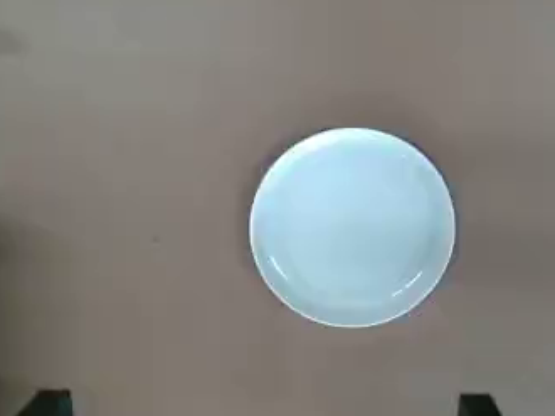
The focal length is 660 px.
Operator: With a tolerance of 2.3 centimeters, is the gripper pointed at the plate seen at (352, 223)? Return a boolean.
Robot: false
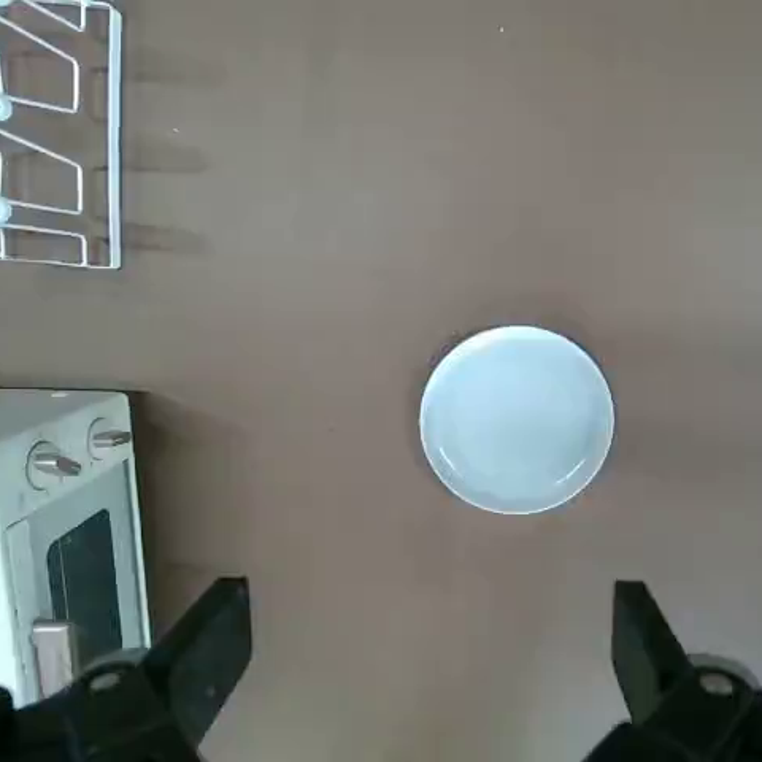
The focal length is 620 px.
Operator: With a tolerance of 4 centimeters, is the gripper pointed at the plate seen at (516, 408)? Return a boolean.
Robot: false
